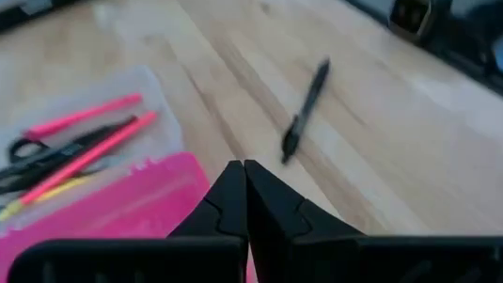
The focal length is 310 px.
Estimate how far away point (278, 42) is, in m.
0.38
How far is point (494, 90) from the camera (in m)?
0.28
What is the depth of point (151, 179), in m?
0.27
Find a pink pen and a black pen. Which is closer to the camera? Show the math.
Pink pen: pixel (45, 129), depth ≈ 33.7 cm
Black pen: pixel (290, 142), depth ≈ 28.0 cm
Depths: 28.0 < 33.7
Closer: black pen
